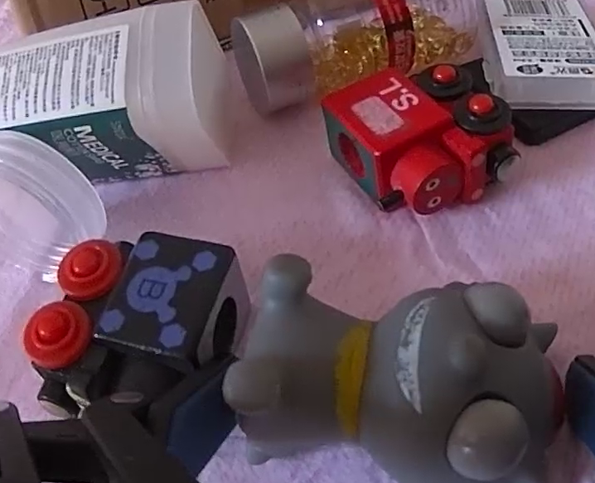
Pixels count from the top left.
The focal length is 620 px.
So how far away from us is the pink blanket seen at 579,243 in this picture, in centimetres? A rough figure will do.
approx. 18 centimetres

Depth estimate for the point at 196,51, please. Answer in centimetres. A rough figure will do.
approx. 18 centimetres

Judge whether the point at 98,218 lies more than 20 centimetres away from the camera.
no

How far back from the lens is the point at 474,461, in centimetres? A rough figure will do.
approx. 11 centimetres

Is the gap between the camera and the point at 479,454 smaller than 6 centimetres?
no

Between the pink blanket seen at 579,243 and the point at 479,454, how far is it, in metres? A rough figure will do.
approx. 0.10 metres

